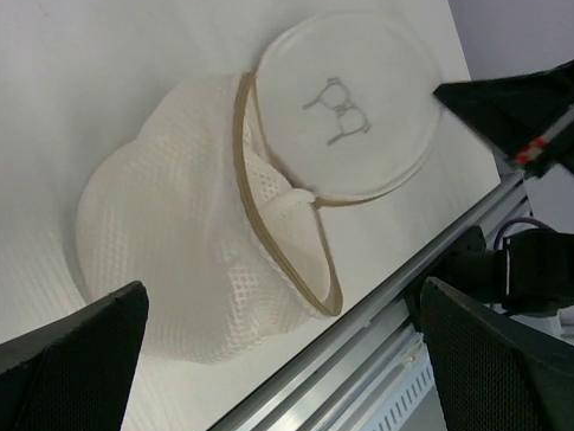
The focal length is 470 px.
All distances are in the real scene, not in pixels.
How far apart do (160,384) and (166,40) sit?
24.8 cm

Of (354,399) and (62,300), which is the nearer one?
(62,300)

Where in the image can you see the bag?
(184, 230)

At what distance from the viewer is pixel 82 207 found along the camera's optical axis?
0.287 metres

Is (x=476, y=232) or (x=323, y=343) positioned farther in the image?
(x=476, y=232)

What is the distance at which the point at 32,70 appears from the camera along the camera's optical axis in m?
0.283

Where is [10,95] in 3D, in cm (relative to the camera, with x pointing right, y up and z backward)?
(-16.4, 7.1, -27.3)

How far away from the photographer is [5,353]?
0.088m

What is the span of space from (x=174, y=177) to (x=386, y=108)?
0.615 ft

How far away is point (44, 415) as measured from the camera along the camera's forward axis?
0.279 ft

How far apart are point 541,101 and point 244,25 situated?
24.3 cm

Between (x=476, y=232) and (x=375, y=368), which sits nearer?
(x=375, y=368)

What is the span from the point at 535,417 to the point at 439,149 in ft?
1.838

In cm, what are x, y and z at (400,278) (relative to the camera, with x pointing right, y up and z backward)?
(12.4, -6.9, -50.5)

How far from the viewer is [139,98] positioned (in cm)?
32.8

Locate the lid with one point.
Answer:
[343,111]

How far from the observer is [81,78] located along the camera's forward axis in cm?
30.3

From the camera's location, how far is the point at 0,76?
271 millimetres

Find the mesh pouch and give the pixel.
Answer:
(182, 255)

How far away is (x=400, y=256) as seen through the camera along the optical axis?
1.690ft
